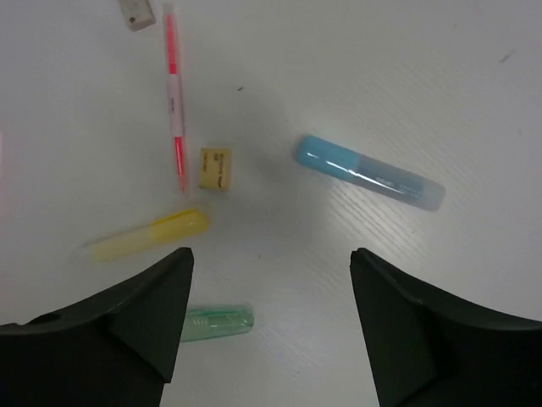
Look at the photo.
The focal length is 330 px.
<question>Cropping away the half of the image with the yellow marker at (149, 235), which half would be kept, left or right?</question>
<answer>right</answer>
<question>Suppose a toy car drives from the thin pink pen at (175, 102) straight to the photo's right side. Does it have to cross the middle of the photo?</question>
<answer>yes</answer>
